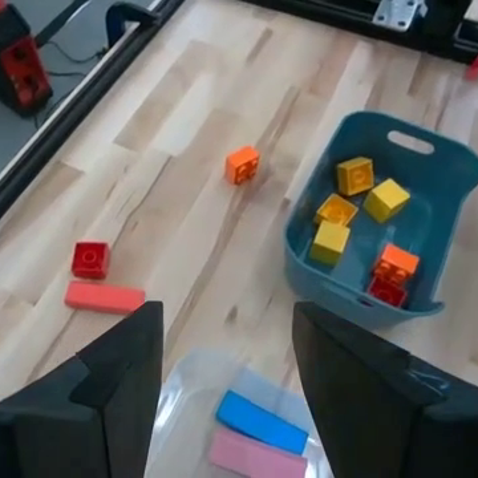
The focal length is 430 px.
In image pixels, stepping by dx = x of the yellow cube at x=387, y=199 minus x of the pink bar moves you which way, right or left?
Answer:
Right
When passing the pink bar over to the yellow cube at x=387, y=199, does the object travel leftward in the photo?
Answer:
No
If the wrist rolled 180 degrees so the camera is upside down, would the yellow block at x=333, y=233 show up to the left or right of the blue block at x=242, y=416?
Answer:
Left
If this photo were printed and then turned round through a half circle, which side would the yellow block at x=333, y=233 be on, left or right?
Answer:
Left
